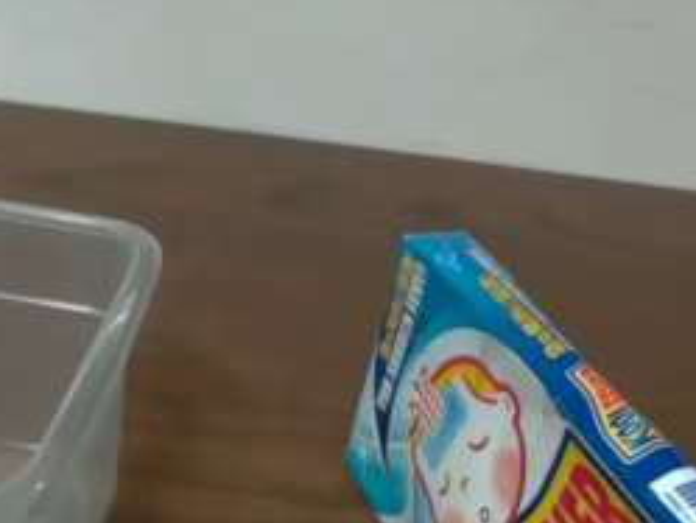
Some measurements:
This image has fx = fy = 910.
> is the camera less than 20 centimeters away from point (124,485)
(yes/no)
no
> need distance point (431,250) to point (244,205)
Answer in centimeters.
Close to 24.0 centimeters.
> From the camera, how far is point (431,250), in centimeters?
It's roughly 30.0 centimeters from the lens.
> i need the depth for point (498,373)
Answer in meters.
0.268 meters.
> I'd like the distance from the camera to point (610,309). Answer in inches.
Around 19.2 inches.
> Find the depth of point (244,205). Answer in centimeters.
Looks like 52.3 centimeters.
